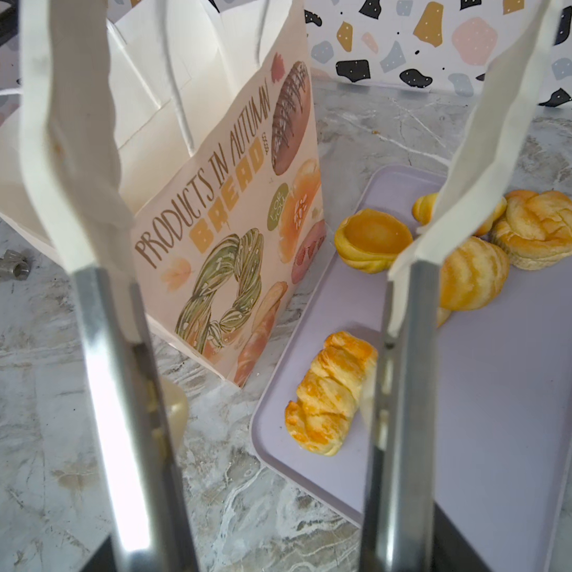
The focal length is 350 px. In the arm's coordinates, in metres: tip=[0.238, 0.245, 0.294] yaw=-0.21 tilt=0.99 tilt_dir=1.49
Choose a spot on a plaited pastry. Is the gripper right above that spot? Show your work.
Plaited pastry: pixel (330, 394)
Going straight down, the gripper lands at: (336, 487)
Gap right in the picture ≈ 0.001 m
Gap up in the picture ≈ 0.070 m
Picture right, in the arm's axes = (cos(yaw), sin(yaw)) = (cos(-0.21), sin(-0.21)) = (0.978, -0.208)
Picture up, in the arm's axes = (-sin(yaw), cos(yaw)) = (0.208, 0.978)
Move = gap right · picture right + gap up · picture up = 0.001 · (0.978, -0.208) + 0.070 · (0.208, 0.978) = (0.016, 0.068) m
Goal = tip + move = (0.238, 0.245) + (0.016, 0.068) = (0.254, 0.313) m
Length of the move = √(0.016² + 0.068²) = 0.070 m
Lined up (within 0.02 m)? 0.070 ≥ 0.02, so no
